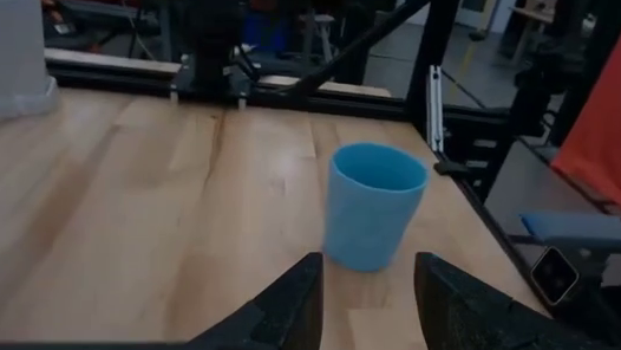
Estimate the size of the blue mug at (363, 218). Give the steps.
True size ~ 12.1 cm
Edge pixels: (347, 266), (387, 147)
Size in pixels = sqrt((387 - 347)**2 + (266 - 147)**2) = 126 px
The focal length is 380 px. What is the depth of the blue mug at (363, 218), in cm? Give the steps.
Distance = focal length * true size / size in pixels = 380 * 12.1 / 126 = 36.5 cm
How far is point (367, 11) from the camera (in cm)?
193.5
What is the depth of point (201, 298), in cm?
30.8
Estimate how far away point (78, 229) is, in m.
0.35
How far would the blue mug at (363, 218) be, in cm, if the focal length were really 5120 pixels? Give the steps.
Distance = focal length * true size / size in pixels = 5120 * 12.1 / 126 = 491.7 cm
